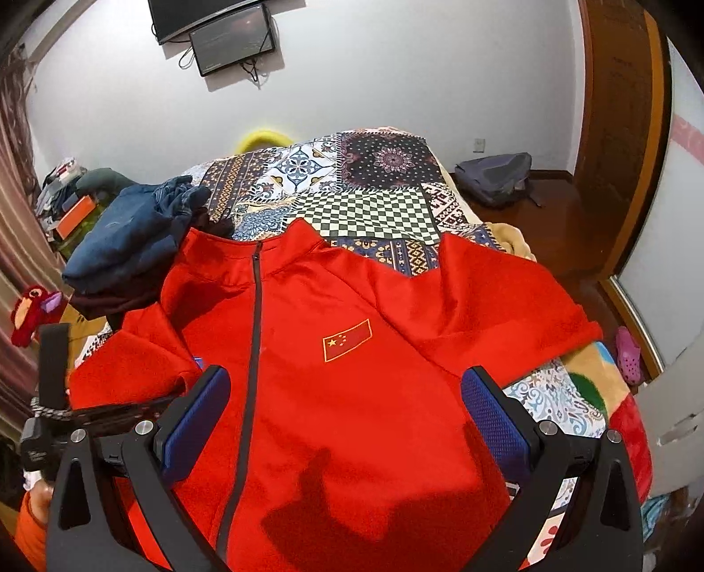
The depth of the point at <545, 199> is 138.5 cm.
In terms of distance to the camera, between the point at <499, 269> and the point at <148, 147> the larger belongs to the point at <148, 147>.
Taking depth into account, the point at <545, 199> and the point at <499, 269> are 164.2 cm apart.
A straight line from the point at <214, 154> to the point at <197, 127> would be 19.9 cm long.
From the lens, the point at <163, 90> is about 93.0 cm away.
